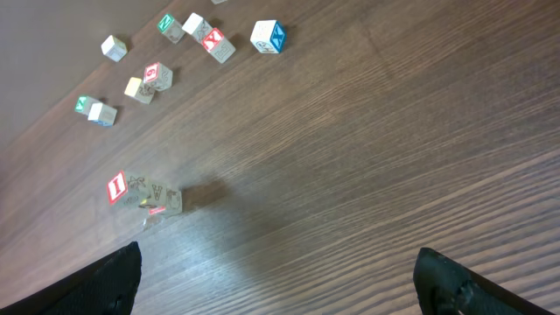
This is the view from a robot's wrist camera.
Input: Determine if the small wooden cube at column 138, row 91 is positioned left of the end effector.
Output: yes
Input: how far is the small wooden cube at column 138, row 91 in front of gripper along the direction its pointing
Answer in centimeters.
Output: 38.4
